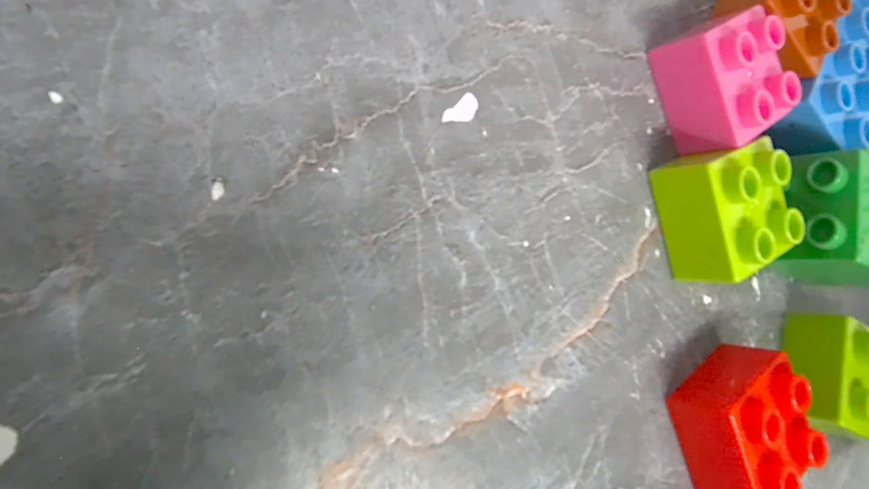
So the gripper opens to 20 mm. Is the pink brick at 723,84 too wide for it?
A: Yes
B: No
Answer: A
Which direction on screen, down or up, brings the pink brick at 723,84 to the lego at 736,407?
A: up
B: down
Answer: B
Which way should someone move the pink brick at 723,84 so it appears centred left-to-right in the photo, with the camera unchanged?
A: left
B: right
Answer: A
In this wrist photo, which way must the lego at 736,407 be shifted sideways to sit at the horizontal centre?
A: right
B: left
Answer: B
